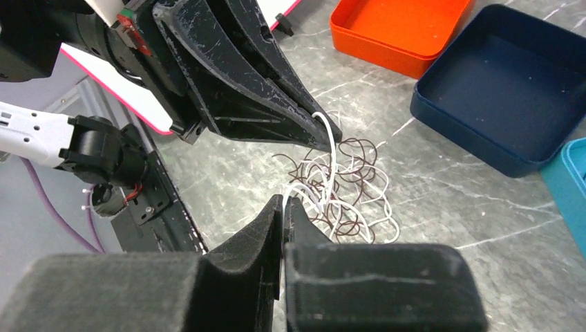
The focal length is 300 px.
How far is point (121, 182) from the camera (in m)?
0.487
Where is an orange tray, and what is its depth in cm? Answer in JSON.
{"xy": [393, 32], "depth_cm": 50.8}
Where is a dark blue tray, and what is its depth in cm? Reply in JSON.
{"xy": [499, 96], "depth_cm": 43.4}
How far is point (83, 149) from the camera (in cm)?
40.6
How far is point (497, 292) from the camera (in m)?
0.362
